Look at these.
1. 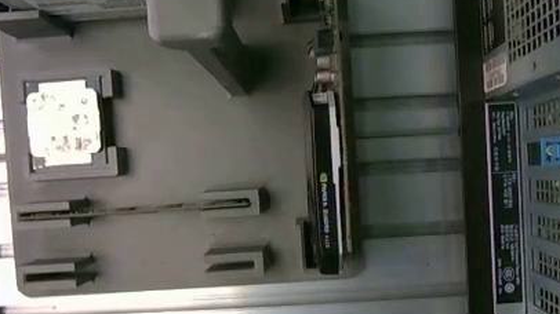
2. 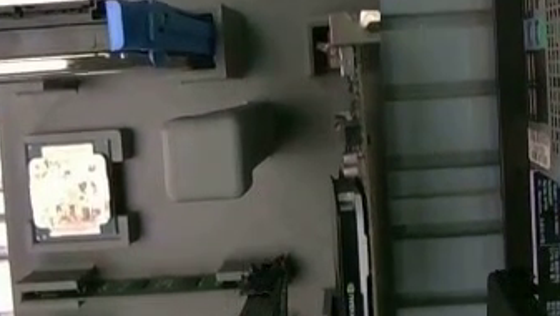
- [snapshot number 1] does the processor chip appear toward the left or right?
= left
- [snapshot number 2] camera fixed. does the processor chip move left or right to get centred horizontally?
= right
